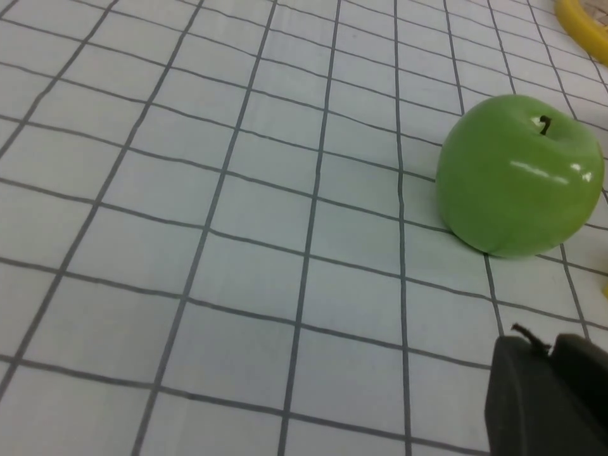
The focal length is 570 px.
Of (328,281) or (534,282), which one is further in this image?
(534,282)

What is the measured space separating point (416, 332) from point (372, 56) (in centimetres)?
23.2

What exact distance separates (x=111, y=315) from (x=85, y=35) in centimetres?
19.1

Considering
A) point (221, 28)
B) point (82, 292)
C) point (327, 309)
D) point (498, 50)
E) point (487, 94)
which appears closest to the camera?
point (82, 292)

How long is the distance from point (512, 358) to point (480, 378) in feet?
0.487

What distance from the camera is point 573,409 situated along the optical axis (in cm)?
8.9

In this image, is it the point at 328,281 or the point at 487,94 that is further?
the point at 487,94

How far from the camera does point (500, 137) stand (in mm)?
256

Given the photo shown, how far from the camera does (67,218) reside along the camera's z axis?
243 mm

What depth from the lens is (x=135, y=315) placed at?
22.1 cm

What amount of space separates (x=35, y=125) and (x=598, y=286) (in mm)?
295

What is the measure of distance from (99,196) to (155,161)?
1.39 inches

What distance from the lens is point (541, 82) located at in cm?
45.4

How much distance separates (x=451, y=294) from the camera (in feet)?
0.887

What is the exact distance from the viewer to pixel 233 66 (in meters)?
0.351

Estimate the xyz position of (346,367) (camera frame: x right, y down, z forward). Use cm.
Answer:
(1.7, 5.6, 22.9)

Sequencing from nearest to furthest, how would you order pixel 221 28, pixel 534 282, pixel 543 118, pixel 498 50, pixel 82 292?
pixel 82 292 → pixel 543 118 → pixel 534 282 → pixel 221 28 → pixel 498 50

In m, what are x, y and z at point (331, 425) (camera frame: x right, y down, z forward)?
(0.010, 0.073, 0.210)

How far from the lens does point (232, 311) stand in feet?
0.762

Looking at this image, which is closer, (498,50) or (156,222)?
(156,222)

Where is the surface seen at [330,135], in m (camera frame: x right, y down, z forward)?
(0.016, -0.054, 0.331)

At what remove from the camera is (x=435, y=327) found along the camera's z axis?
9.99 inches

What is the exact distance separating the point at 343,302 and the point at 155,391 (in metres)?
0.088
